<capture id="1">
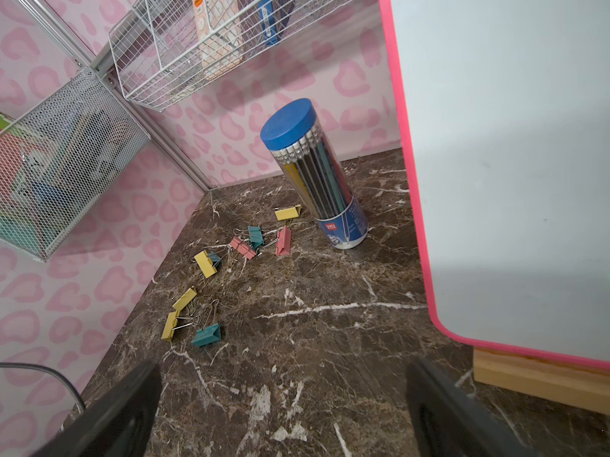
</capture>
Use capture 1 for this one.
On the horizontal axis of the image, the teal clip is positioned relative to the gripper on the left.
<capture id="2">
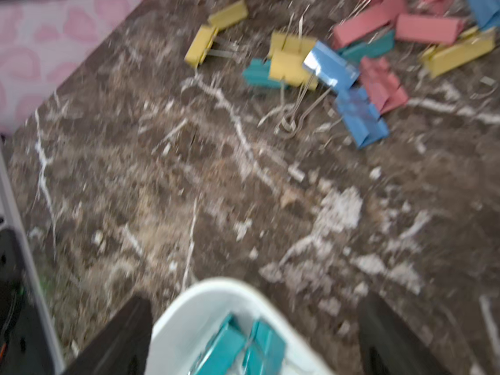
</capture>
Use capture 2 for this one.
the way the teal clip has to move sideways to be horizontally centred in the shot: left.
